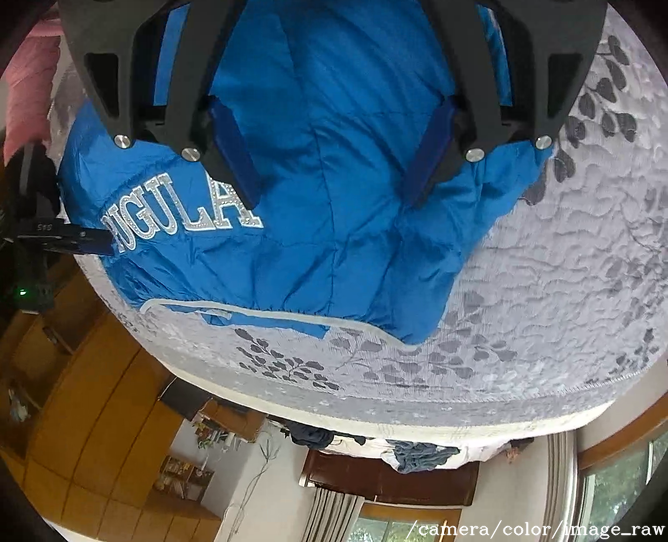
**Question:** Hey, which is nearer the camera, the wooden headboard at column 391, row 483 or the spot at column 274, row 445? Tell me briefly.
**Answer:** Closer: the wooden headboard at column 391, row 483

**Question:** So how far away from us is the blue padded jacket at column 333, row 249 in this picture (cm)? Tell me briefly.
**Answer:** I'd say 14.3 cm.

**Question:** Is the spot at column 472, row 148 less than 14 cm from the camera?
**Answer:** yes

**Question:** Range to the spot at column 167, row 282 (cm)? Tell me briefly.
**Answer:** I'd estimate 22.6 cm.

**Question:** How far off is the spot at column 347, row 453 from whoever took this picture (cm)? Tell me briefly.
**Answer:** I'd estimate 198.8 cm.

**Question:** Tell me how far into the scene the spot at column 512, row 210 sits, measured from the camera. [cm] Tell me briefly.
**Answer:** The depth is 13.6 cm.

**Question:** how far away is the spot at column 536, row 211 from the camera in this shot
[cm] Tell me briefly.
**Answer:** Depth: 12.9 cm.

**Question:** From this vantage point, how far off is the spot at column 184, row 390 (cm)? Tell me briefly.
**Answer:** 160.7 cm from the camera.

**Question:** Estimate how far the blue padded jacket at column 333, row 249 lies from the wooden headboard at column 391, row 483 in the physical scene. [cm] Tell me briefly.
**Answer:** About 275.1 cm apart.

